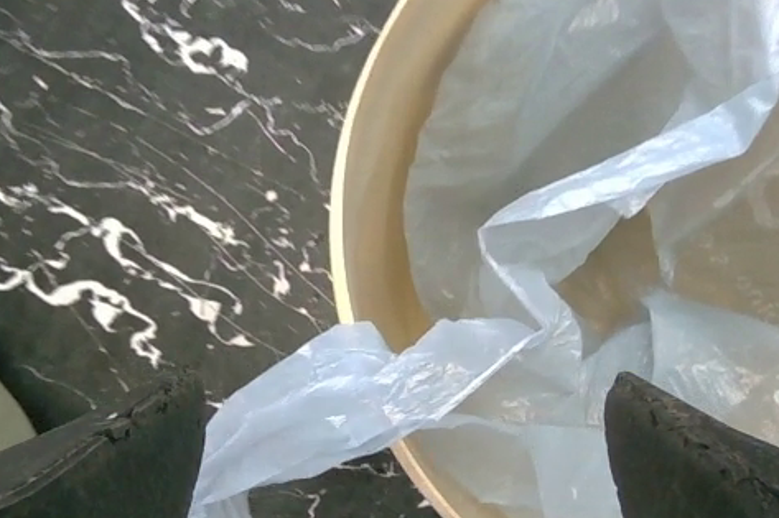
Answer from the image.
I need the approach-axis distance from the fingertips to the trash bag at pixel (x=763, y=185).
14.3 centimetres
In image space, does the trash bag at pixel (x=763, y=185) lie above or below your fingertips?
above
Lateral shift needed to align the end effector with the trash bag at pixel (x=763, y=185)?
14.8 centimetres right
